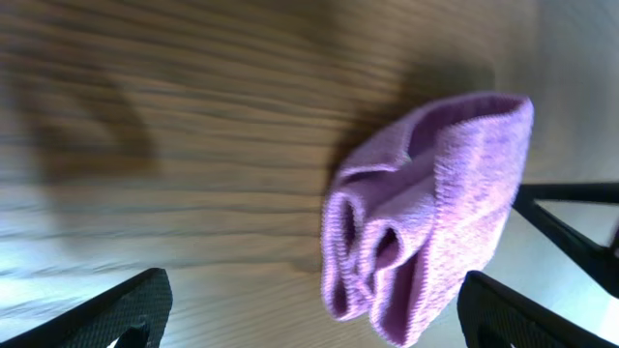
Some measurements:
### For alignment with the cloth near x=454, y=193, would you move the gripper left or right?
right

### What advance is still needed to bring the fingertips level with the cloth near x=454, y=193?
~6.0 cm

